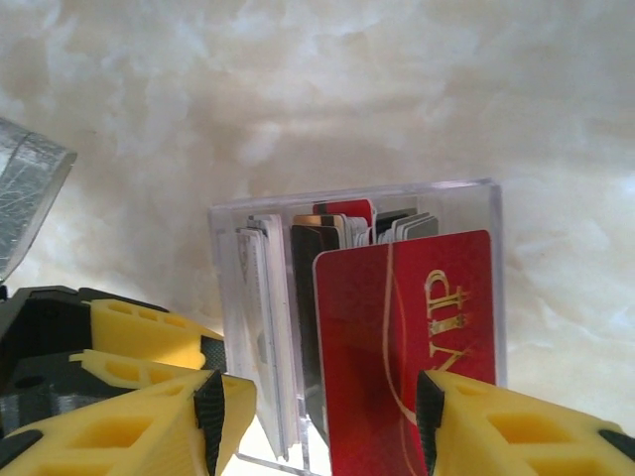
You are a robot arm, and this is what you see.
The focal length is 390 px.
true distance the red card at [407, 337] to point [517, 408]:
0.04 metres.
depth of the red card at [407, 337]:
0.11 metres.
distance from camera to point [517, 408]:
0.07 metres.
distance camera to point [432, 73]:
0.16 metres.
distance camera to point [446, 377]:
0.08 metres.
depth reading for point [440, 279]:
0.11 metres.
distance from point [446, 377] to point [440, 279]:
0.03 metres.
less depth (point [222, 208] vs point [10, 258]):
Point [10, 258].
